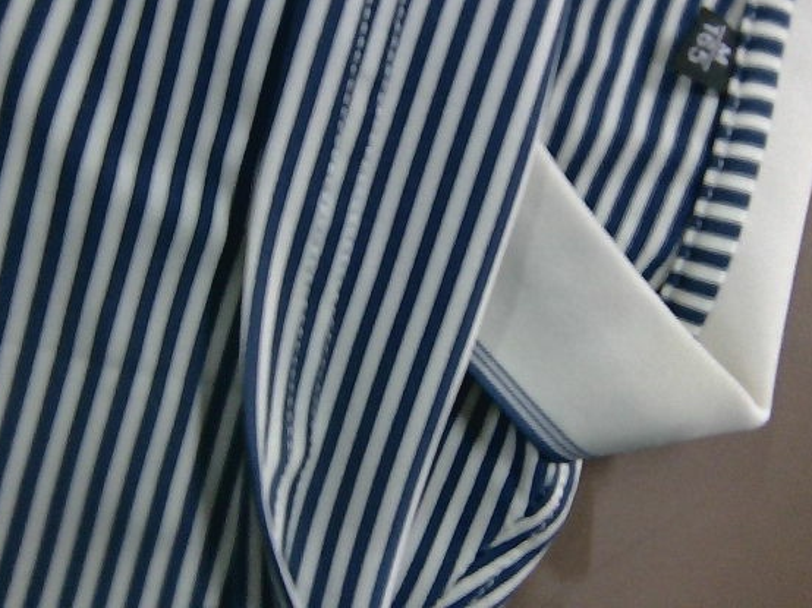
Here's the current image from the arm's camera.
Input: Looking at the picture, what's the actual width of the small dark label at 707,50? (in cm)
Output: 1.1
